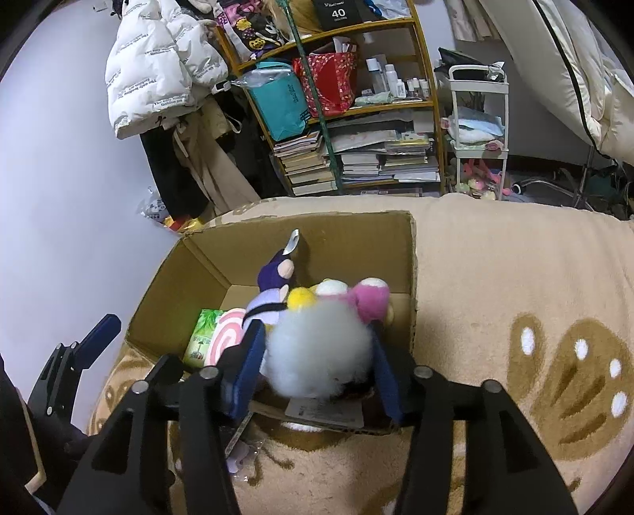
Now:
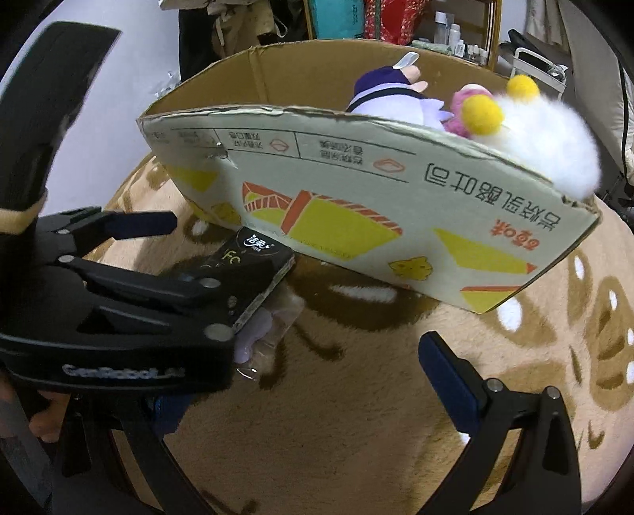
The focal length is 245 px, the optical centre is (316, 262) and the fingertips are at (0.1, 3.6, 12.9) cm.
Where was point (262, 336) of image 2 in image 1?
[244, 457]
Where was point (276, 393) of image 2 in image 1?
[258, 488]
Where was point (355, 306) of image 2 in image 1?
[298, 435]
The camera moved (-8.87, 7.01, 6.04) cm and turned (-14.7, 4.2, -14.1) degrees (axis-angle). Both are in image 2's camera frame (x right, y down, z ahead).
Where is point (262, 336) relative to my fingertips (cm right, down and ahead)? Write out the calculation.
In image 1: (244, 457)
Lens distortion: too large to triangulate
Depth ~ 15.2 cm
Right of the camera ~ -3.5 cm
Down from the camera ~ 4.8 cm
From the fingertips = (right, down, depth) - fingertips = (-3.5, 4.8, 15.2) - (0.1, 3.6, 12.9) = (-3.6, 1.2, 2.3) cm
Would the fingertips close on that exact spot? no
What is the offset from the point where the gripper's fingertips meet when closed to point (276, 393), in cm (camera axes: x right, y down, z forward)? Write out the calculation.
In image 1: (258, 488)
Lens distortion: too large to triangulate
Depth ~ 13.3 cm
Right of the camera ~ -2.4 cm
Down from the camera ~ 8.0 cm
From the fingertips = (right, down, depth) - fingertips = (-2.4, 8.0, 13.3) - (0.1, 3.6, 12.9) = (-2.5, 4.4, 0.4) cm
Would the fingertips close on that exact spot? no
